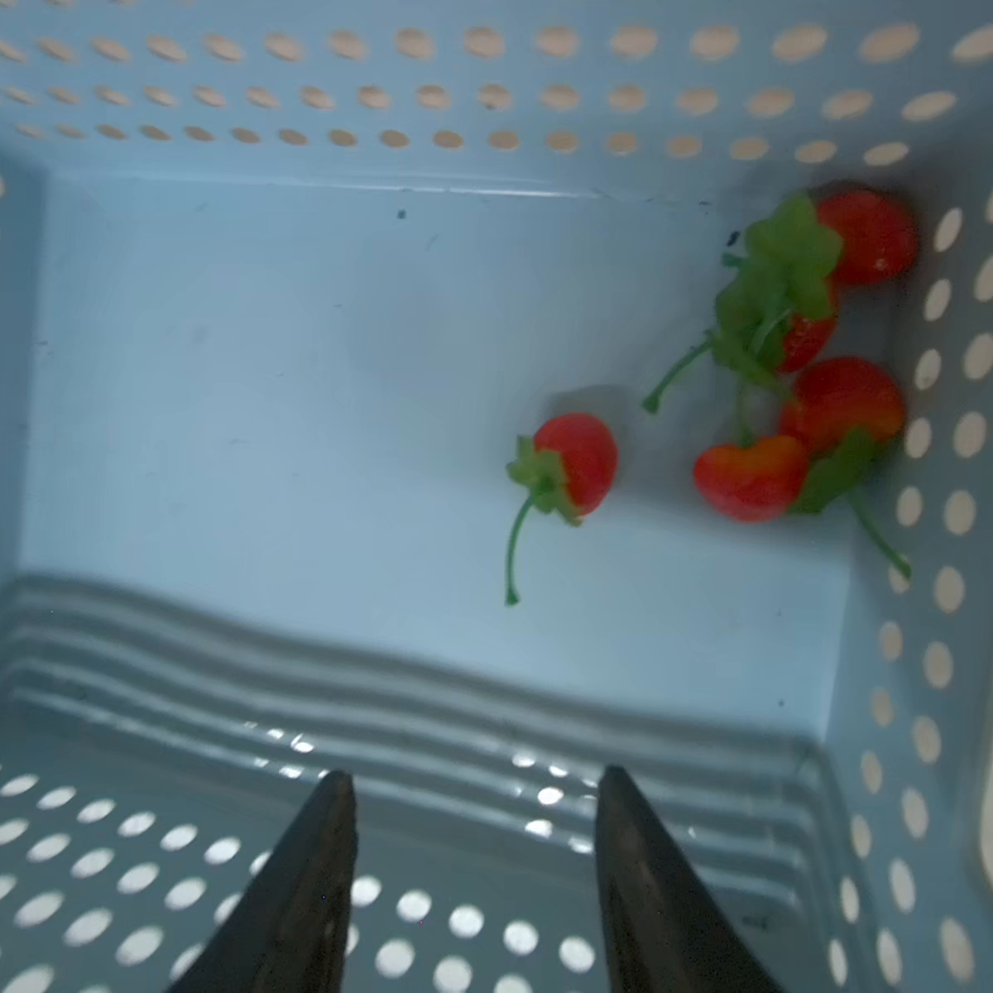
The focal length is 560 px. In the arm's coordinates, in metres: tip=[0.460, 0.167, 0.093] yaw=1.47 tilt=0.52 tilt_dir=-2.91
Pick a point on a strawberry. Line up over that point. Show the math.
Strawberry: at (751, 481)
Going straight down, the gripper lands at: (502, 675)
Error right in the picture ≈ 0.066 m
Error up in the picture ≈ 0.055 m
Picture right, in the arm's axes = (cos(yaw), sin(yaw)) = (cos(1.47), sin(1.47)) = (0.101, 0.995)
Picture up, in the arm's axes = (-sin(yaw), cos(yaw)) = (-0.995, 0.101)
Move = error right * picture right + error up * picture up = 0.066 * (0.101, 0.995) + 0.055 * (-0.995, 0.101) = (-0.048, 0.071) m
Goal = tip + move = (0.460, 0.167) + (-0.048, 0.071) = (0.412, 0.238) m
Distance to move = sqrt((-0.048)^2 + 0.071^2) = 0.086 m
Already lined up (within 0.02 m)? 0.086 >= 0.02, so no
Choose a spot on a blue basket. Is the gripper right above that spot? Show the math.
Blue basket: at (271, 250)
Going straight down, the gripper lands at: (502, 675)
Error right in the picture ≈ -0.077 m
Error up in the picture ≈ 0.127 m
Picture right, in the arm's axes = (cos(yaw), sin(yaw)) = (cos(1.47), sin(1.47)) = (0.101, 0.995)
Picture up, in the arm's axes = (-sin(yaw), cos(yaw)) = (-0.995, 0.101)
Move = error right * picture right + error up * picture up = -0.077 * (0.101, 0.995) + 0.127 * (-0.995, 0.101) = (-0.134, -0.064) m
Goal = tip + move = (0.460, 0.167) + (-0.134, -0.064) = (0.326, 0.103) m
Distance to move = sqrt((-0.134)^2 + (-0.064)^2) = 0.148 m
Lined up (within 0.02 m)? 0.148 >= 0.02, so no
